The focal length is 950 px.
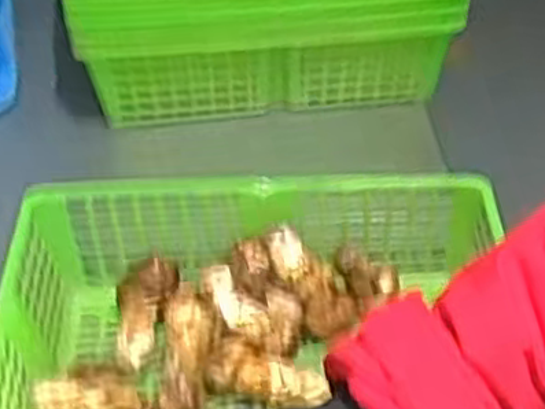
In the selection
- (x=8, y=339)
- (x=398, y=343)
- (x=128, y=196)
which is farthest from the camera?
(x=128, y=196)

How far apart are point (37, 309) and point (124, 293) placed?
7.2cm

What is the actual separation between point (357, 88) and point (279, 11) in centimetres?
12.2

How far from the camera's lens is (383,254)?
2.488 feet

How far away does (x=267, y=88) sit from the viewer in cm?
86.0

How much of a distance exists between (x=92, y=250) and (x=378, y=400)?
0.37m

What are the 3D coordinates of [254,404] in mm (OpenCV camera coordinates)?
(-12, 142, 680)

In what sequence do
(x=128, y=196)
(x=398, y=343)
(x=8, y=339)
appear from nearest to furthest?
(x=398, y=343), (x=8, y=339), (x=128, y=196)

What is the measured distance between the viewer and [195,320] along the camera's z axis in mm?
670

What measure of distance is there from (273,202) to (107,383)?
172mm

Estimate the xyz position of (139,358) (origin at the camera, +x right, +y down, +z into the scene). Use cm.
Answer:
(-9.4, 11.1, 70.0)

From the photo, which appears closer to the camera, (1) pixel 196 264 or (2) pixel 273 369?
(2) pixel 273 369

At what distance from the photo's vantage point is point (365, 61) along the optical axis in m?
0.85

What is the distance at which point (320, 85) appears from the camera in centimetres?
86.7

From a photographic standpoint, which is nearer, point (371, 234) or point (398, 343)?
point (398, 343)

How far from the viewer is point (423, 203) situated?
0.72 m

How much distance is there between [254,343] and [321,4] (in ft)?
0.95

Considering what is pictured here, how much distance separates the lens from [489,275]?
1.452 ft

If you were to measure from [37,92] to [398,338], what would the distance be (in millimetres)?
641

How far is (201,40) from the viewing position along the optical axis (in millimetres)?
811

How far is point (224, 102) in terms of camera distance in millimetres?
876

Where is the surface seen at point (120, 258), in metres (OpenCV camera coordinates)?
(-0.114, 0.042, 0.750)

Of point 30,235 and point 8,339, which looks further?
point 30,235
